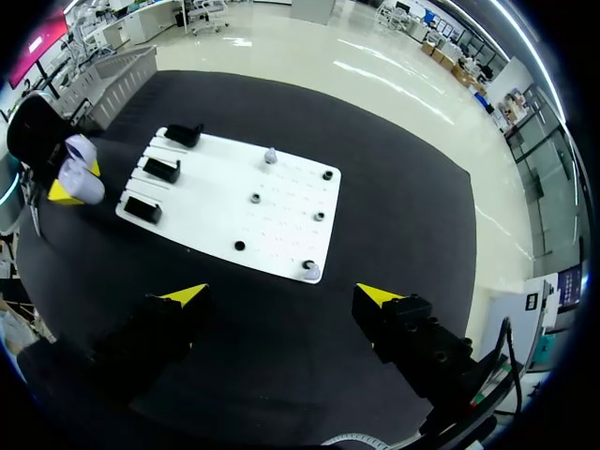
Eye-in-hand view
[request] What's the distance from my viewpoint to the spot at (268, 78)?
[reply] 32.5 centimeters.
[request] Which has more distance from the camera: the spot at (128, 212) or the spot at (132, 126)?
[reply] The spot at (132, 126).
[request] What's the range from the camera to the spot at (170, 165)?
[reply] 23.6 centimeters.
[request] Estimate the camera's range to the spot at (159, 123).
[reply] 26.2 centimeters.
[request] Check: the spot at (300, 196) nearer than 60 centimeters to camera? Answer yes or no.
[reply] Yes.
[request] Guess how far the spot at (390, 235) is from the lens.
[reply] 25.7 centimeters.
